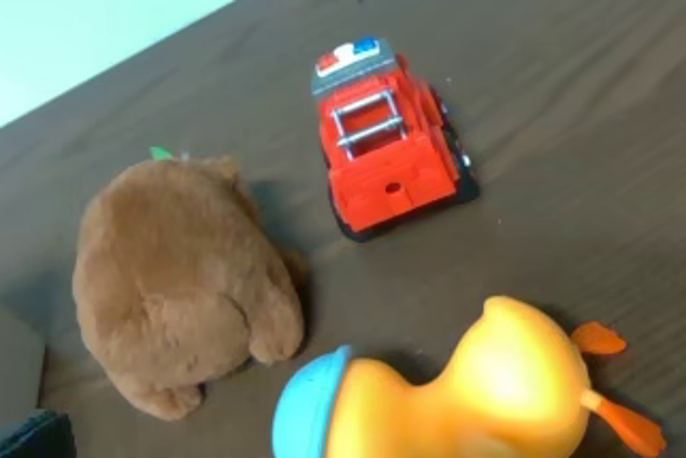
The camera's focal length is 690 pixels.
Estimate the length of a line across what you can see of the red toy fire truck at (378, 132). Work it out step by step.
Real span: about 8.4 cm
Endpoints: (343, 46), (412, 213)
Span in pixels = sqrt((412 - 343)^2 + (213 - 46)^2) = 181 px
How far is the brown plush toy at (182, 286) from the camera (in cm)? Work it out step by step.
Real span: about 9.3 cm
Endpoints: (110, 183), (240, 368)
Span in pixels = sqrt((240 - 110)^2 + (368 - 183)^2) = 226 px
Distance = focal length * real span / span in pixels = 690 * 9.3 / 226 = 28.4 cm
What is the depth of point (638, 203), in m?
0.29
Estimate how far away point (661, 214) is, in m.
0.28
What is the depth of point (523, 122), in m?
0.35
